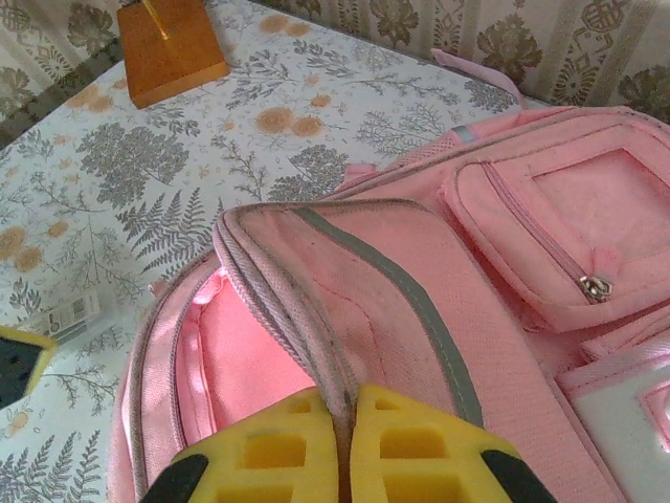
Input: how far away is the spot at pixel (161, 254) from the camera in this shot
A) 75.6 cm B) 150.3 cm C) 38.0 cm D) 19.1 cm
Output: C) 38.0 cm
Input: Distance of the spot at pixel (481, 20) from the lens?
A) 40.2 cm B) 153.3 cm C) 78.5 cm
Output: A) 40.2 cm
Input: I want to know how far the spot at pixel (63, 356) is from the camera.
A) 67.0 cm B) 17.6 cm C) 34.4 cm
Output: C) 34.4 cm
